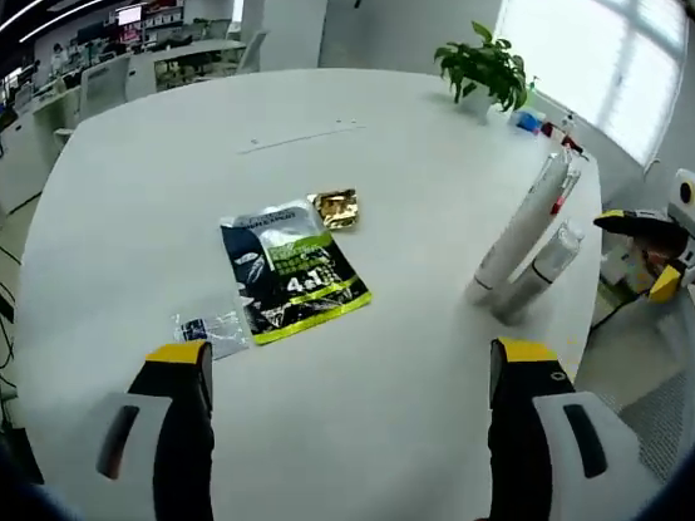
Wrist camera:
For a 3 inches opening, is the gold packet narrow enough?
yes
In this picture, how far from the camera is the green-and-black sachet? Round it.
10 inches
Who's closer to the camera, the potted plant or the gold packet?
the gold packet
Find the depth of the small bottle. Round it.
8 inches
